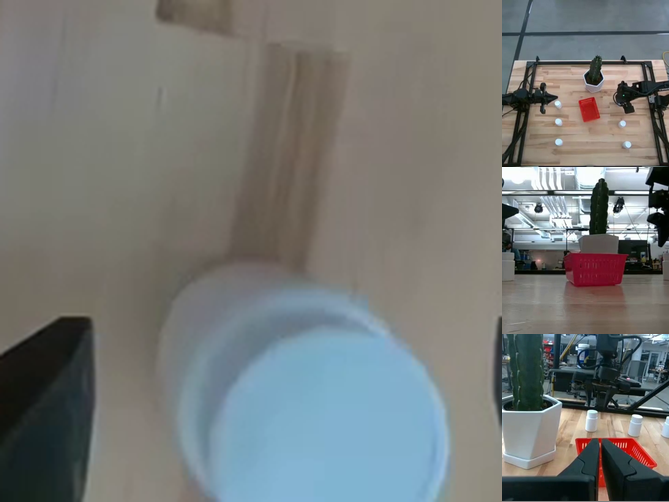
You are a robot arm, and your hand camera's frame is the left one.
Question: Out of the point at (140,203) and the point at (361,402), which is closer in? Answer in a sentence.
Answer: Comparing the point at (140,203) and the point at (361,402), the smaller distance from the camera belongs to the point at (361,402).

Question: Please give distance of the bottle at (304,421) from the point at (170,170). Give it in centimeters. No need to be exact. Answer in a sentence.
Answer: A straight line from the bottle at (304,421) to the point at (170,170) would be 8 cm long.

Question: nearer the camera? the point at (170,170) or the point at (219,361)
Answer in a sentence.
Answer: Of the point at (170,170) and the point at (219,361), the lower depth value goes to the point at (219,361).

